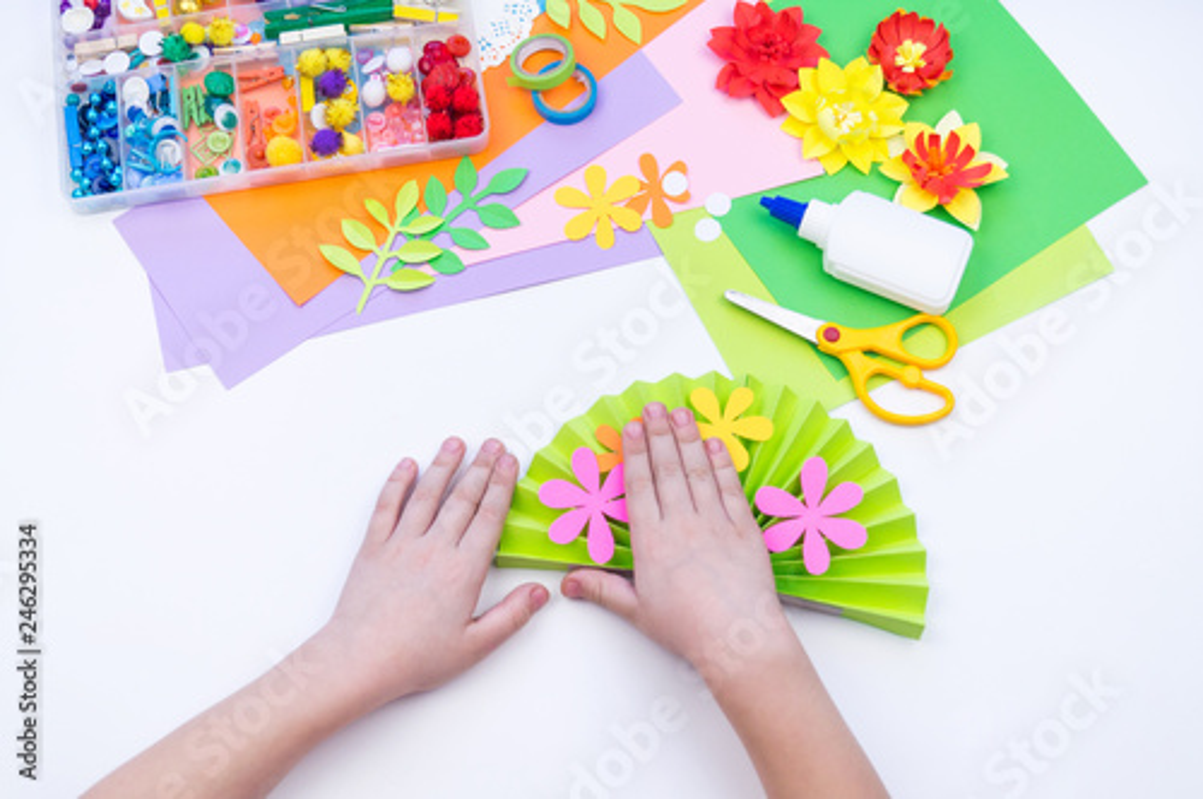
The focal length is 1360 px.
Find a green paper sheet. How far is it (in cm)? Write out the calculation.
Location: (807, 359)
Endpoints: (701, 311), (1110, 273)
Apparent size = sqrt((1110 - 701)^2 + (311 - 273)^2) = 411 px
Physical size ≈ 21.8 cm
Distance from the camera = focal length * physical size / apparent size = 1360 * 21.8 / 411 = 72.1 cm
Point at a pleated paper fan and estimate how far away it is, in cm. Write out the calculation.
Location: (773, 465)
Endpoints: (537, 456), (917, 537)
Apparent size = sqrt((917 - 537)^2 + (537 - 456)^2) = 389 px
Physical size ≈ 19.2 cm
Distance from the camera = focal length * physical size / apparent size = 1360 * 19.2 / 389 = 67.1 cm
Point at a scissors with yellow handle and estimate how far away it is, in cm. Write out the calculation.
Location: (867, 345)
Endpoints: (725, 294), (953, 398)
Apparent size = sqrt((953 - 725)^2 + (398 - 294)^2) = 251 px
Physical size ≈ 13.0 cm
Distance from the camera = focal length * physical size / apparent size = 1360 * 13.0 / 251 = 70.4 cm
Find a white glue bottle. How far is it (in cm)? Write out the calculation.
Location: (884, 246)
Endpoints: (761, 200), (961, 275)
Apparent size = sqrt((961 - 761)^2 + (275 - 200)^2) = 214 px
Physical size ≈ 11.0 cm
Distance from the camera = focal length * physical size / apparent size = 1360 * 11.0 / 214 = 69.9 cm
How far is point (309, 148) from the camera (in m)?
0.749
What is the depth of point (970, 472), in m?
0.691
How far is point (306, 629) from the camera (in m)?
0.669
